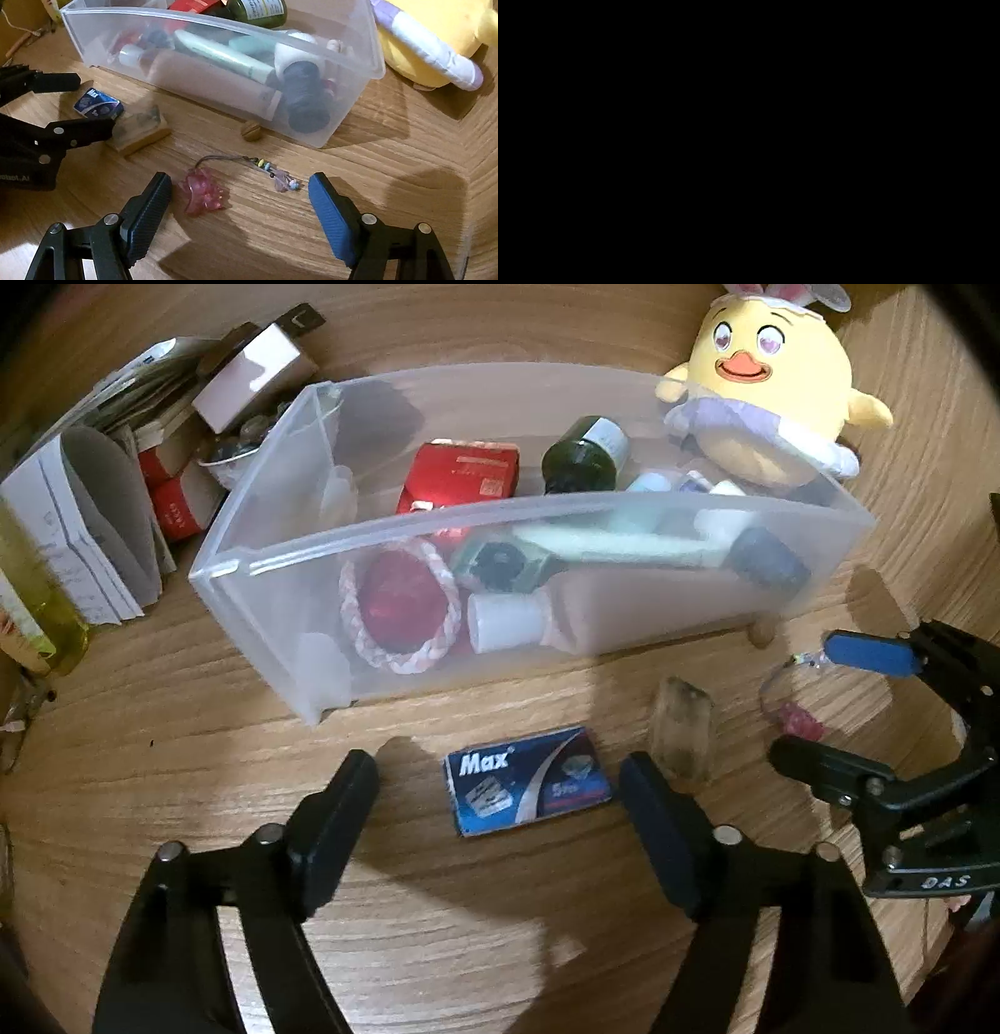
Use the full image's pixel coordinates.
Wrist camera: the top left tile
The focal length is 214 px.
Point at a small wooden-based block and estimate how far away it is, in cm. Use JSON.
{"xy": [142, 127], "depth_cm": 13.6}
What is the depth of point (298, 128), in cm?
13.0
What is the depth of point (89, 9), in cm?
12.1
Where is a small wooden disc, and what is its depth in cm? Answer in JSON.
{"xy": [251, 130], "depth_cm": 13.8}
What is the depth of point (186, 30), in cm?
10.4
